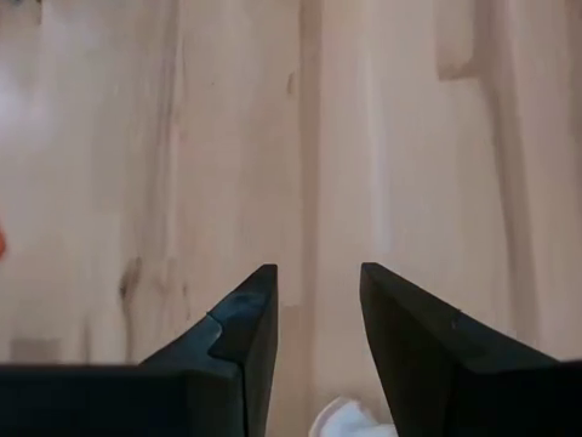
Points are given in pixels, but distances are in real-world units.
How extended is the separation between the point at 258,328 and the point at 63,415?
0.038 m

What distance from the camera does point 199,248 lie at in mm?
258

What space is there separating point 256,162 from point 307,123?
0.042 m

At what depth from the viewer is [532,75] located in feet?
0.756

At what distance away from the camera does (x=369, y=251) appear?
0.236 m

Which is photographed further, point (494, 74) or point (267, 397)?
point (494, 74)

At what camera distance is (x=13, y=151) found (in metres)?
0.302

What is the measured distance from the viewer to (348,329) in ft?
0.759

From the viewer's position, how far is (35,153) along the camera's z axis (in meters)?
0.297

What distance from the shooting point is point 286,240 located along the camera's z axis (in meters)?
0.247

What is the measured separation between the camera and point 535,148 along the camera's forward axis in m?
0.225

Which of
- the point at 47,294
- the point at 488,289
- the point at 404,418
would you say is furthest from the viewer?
the point at 47,294

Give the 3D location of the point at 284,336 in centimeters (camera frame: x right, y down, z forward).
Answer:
(-0.4, 7.2, 23.8)

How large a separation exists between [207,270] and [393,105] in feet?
0.521

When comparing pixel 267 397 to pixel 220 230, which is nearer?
pixel 267 397

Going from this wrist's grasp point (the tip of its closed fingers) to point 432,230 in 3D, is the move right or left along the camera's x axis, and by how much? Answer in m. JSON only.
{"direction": "right", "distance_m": 0.074}

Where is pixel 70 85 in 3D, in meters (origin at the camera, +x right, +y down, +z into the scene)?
(-0.173, -0.104, 0.301)

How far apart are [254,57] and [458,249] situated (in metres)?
0.184

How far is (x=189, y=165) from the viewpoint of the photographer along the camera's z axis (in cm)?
26.9

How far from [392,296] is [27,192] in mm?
309

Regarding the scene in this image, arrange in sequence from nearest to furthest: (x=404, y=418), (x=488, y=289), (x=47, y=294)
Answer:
(x=404, y=418), (x=488, y=289), (x=47, y=294)

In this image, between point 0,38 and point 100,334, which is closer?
point 100,334

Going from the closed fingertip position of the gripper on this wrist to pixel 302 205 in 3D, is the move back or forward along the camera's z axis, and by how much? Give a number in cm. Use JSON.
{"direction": "forward", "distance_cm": 13.8}

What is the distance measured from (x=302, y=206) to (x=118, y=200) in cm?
13.4

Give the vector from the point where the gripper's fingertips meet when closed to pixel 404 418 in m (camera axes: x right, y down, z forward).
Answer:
(0.014, 0.021, -0.031)

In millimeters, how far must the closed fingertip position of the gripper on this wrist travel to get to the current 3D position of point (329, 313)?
132

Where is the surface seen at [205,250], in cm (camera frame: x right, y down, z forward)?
(-5.7, 2.1, 25.7)
